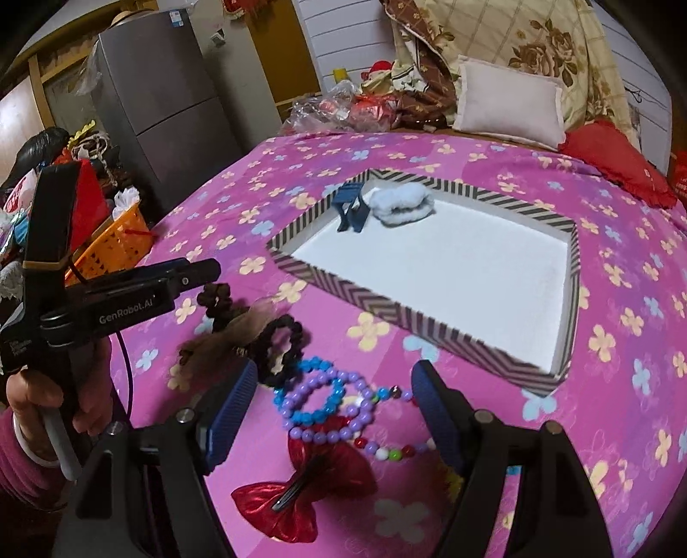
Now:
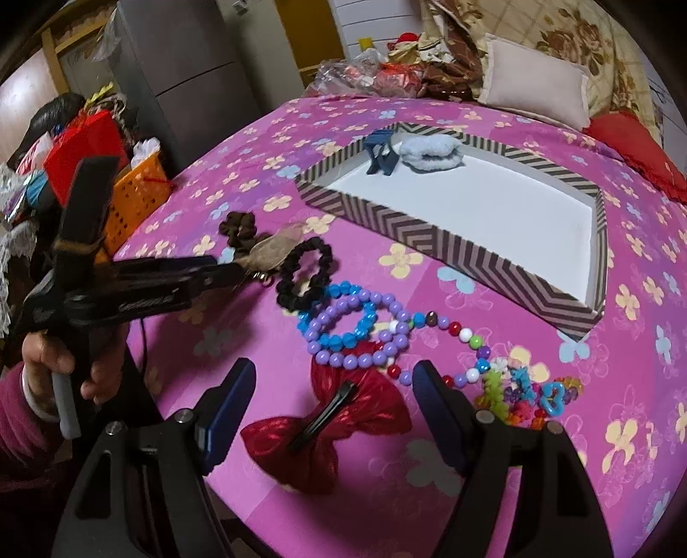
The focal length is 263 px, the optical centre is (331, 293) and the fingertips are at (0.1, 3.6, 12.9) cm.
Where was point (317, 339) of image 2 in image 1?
[290, 416]
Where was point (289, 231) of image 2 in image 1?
[262, 305]
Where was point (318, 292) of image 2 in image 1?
[290, 372]
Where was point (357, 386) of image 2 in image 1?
[327, 456]
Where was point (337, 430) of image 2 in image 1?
[314, 493]
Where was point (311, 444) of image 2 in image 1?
[292, 504]
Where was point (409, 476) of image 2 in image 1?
[377, 528]
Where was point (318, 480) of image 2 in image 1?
[299, 533]
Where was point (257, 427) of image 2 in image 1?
[245, 491]
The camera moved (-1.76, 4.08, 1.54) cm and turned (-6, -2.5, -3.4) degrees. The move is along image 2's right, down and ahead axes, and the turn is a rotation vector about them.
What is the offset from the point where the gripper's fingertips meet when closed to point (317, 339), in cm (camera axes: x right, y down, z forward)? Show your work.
In image 1: (290, 416)
Lens distortion: too large to triangulate
Estimated depth ≈ 17.7 cm
Right of the camera = (x − centre x) × depth ÷ focal length = (317 − 331) × 17.7 ÷ 263 = -0.9 cm
Down from the camera = (y − centre y) × depth ÷ focal length = (339 − 293) × 17.7 ÷ 263 = 3.1 cm
From the fingertips = (right, down, depth) − fingertips = (-0.9, 3.1, 17.7) − (0.1, 3.6, 12.9) = (-1.0, -0.5, 4.8) cm
Is that point where the fingertips would close? no
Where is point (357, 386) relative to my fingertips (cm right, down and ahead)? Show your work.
In image 1: (327, 456)
Lens distortion: too large to triangulate
Estimated depth ≈ 14.9 cm
Right of the camera ≈ 1.5 cm
Down from the camera ≈ 5.5 cm
From the fingertips = (right, down, depth) − fingertips = (1.5, 5.5, 14.9) − (0.1, 3.6, 12.9) = (1.4, 1.9, 2.0) cm
Is that point where the fingertips would close? no
